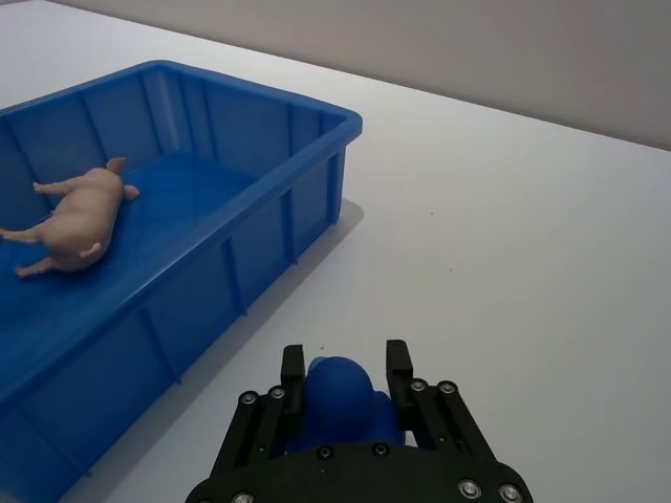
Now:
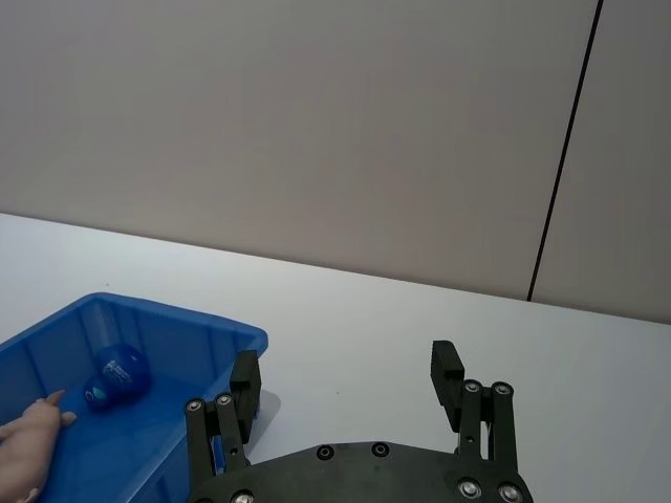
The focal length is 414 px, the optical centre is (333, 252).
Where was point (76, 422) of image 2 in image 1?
[138, 198]
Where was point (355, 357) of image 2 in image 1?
[452, 182]
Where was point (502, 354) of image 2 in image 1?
[638, 204]
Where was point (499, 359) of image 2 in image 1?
[634, 209]
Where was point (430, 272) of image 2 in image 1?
[552, 106]
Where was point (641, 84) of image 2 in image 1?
out of view
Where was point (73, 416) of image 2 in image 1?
[136, 191]
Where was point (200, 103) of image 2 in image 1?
out of view
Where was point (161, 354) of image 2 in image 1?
[231, 142]
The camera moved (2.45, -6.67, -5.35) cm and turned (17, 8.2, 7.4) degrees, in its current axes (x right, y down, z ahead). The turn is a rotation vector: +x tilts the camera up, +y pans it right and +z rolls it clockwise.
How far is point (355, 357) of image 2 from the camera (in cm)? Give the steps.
In image 1: (452, 182)
Lens distortion: small
Without the rotation = (452, 182) rotated by (-17, -8.2, -7.4) degrees = (387, 295)
Parallax in y = 295 − 357 = -62 px
Pixels from centre = 295 − 252 = 43 px
Depth = (focal length × move down − pixels from centre × move ahead) / parallax = (414 × (-6.67) − 43 × (-5.35)) / (-62) = (-2761.38 − (-230.05)) / (-62) = -2531.33 / (-62) = 40.8 cm
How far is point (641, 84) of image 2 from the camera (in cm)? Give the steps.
In image 1: out of view, so can't triangulate
Depth by eye ≈ 38.8 cm
